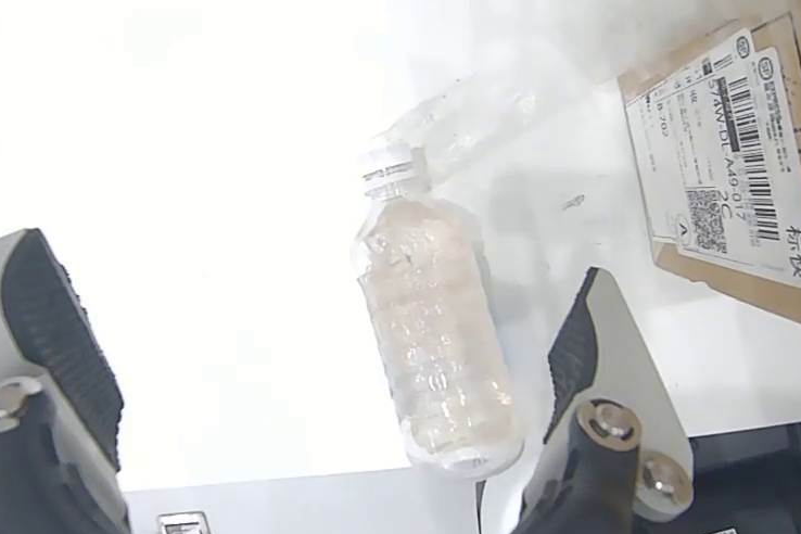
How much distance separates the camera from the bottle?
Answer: Its depth is about 28.2 centimeters.
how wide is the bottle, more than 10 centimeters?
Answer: No
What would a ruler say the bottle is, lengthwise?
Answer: It's 18.8 centimeters long.
